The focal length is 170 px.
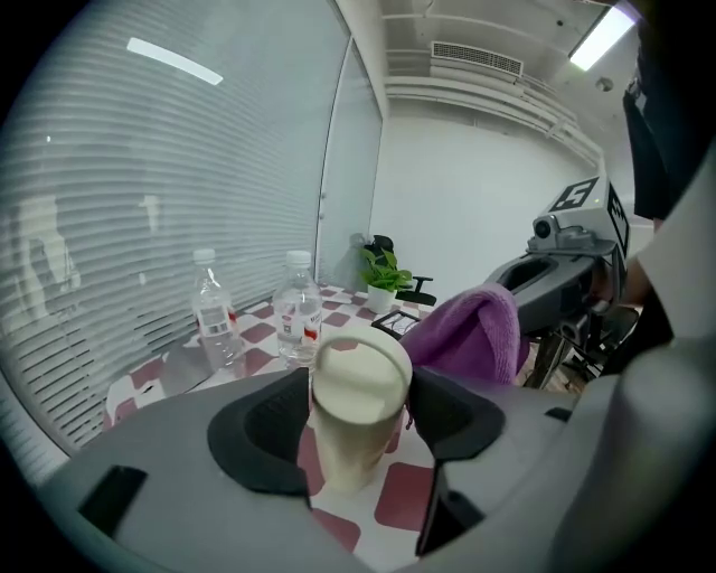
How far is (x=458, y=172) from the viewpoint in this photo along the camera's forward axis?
4.948ft

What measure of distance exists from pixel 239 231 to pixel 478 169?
2281mm

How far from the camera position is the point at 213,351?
20.5 centimetres

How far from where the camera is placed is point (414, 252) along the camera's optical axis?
186.4 cm

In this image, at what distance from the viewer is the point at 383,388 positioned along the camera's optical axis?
0.076 metres

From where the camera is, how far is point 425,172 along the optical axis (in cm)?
159.4

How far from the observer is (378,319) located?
0.516m

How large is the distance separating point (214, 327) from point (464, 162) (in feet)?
7.781

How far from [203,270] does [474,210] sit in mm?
2194

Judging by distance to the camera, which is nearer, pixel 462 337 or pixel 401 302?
pixel 462 337

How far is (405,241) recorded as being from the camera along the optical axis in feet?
6.082

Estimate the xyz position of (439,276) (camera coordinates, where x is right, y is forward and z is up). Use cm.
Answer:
(93.3, 185.9, 10.4)

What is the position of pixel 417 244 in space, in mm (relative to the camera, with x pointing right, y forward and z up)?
(667, 1830, 471)

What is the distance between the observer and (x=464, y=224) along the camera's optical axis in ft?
5.360

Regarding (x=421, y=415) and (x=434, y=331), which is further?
(x=434, y=331)

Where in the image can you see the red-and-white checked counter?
(397, 498)

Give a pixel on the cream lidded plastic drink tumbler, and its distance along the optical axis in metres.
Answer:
(360, 375), 0.076 metres

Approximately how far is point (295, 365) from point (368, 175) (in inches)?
67.92
